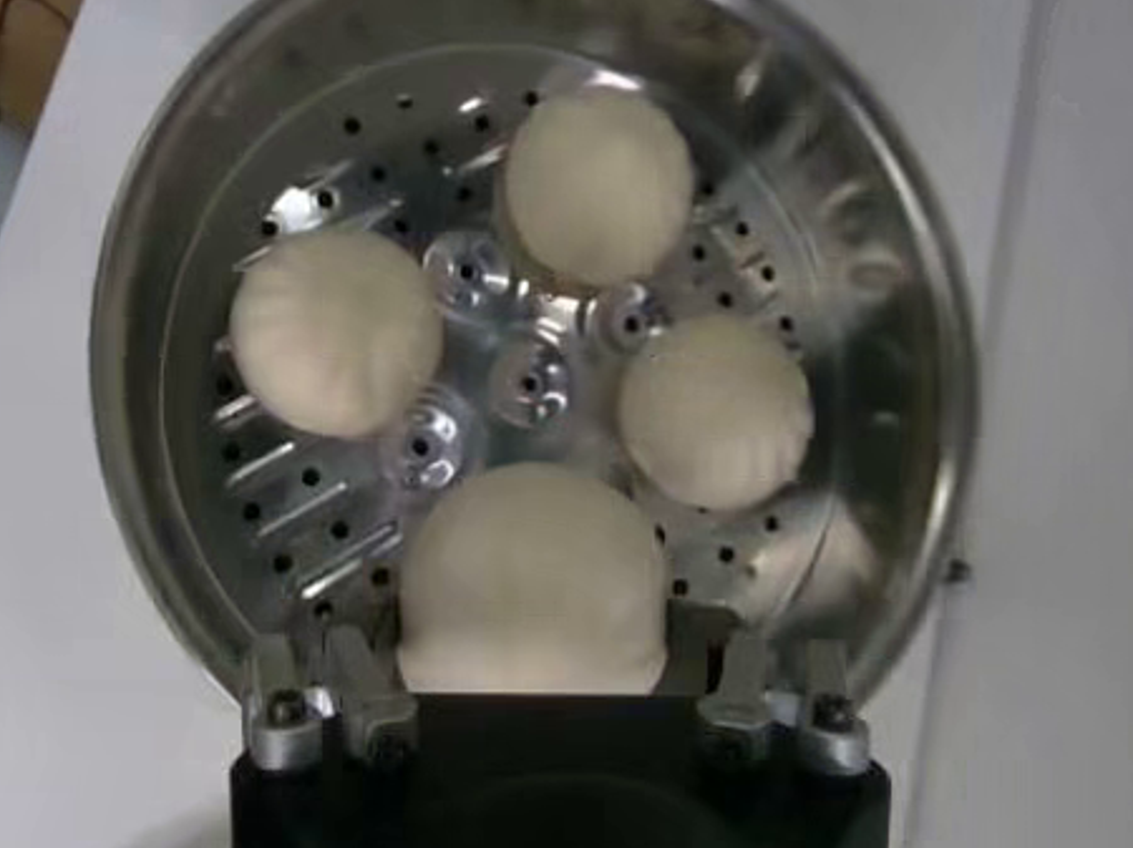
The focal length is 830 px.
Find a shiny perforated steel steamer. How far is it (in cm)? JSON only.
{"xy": [341, 114], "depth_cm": 33.0}
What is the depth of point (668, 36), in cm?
32.4
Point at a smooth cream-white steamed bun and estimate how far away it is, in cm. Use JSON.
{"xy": [336, 313], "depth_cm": 27.2}
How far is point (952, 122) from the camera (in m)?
0.56
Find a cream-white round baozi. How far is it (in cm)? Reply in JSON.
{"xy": [716, 406], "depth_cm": 29.9}
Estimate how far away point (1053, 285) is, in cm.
54.7
